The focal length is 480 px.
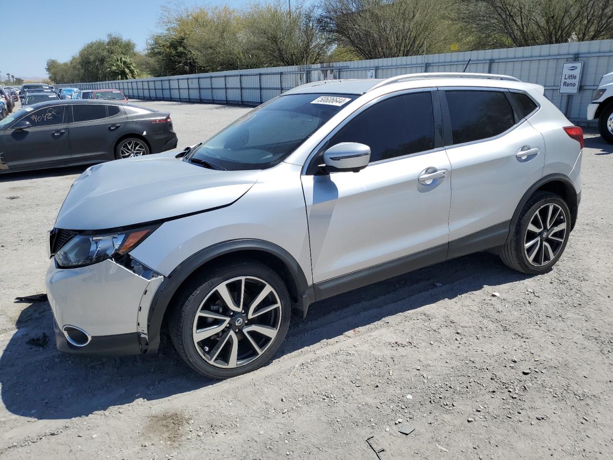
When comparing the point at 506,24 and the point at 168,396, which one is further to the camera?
the point at 506,24

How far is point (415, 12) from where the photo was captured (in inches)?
1088

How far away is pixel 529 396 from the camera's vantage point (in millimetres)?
2828

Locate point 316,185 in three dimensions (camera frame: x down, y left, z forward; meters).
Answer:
(-0.29, -0.06, 3.10)

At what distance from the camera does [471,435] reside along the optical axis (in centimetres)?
254

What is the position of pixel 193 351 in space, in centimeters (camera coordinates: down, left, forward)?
(72, 67, 284)

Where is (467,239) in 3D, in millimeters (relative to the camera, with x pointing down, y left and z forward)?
(75, -1294, 3850)

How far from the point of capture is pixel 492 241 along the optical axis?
13.2ft

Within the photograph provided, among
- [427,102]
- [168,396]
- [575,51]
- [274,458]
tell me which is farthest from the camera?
[575,51]

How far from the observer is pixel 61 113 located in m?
9.66

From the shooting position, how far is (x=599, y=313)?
374cm

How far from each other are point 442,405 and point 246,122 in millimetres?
2598

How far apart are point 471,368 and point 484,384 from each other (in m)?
0.16

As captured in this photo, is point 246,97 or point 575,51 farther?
point 246,97

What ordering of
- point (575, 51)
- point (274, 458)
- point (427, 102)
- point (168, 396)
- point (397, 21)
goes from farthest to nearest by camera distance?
point (397, 21)
point (575, 51)
point (427, 102)
point (168, 396)
point (274, 458)

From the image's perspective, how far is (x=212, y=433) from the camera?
2.61 metres

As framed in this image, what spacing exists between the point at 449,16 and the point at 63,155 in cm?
2271

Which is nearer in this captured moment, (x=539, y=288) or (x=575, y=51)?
(x=539, y=288)

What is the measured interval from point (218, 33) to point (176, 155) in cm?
4745

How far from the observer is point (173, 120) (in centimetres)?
2125

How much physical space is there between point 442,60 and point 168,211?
17.8 m

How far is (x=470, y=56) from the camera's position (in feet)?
55.4

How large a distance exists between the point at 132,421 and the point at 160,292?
2.52 feet
